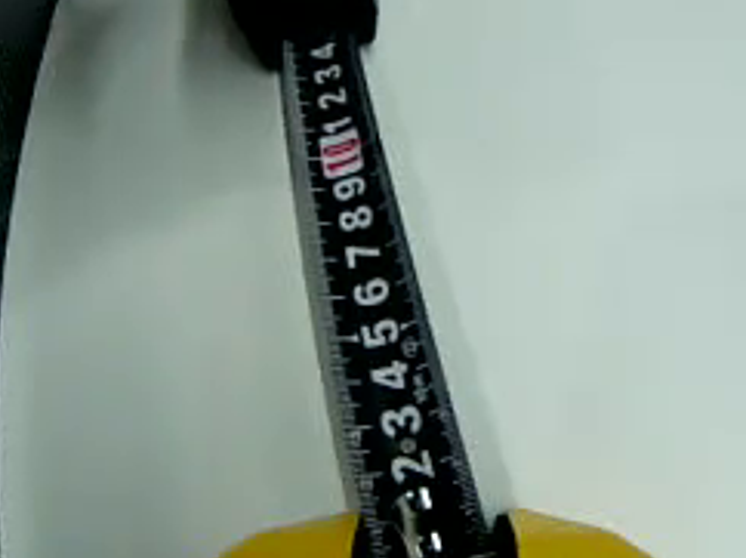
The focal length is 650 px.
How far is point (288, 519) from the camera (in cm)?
13.2
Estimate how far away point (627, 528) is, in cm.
12.3
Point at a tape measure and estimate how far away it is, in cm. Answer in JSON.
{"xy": [405, 463], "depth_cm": 12.1}
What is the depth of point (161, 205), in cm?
18.1
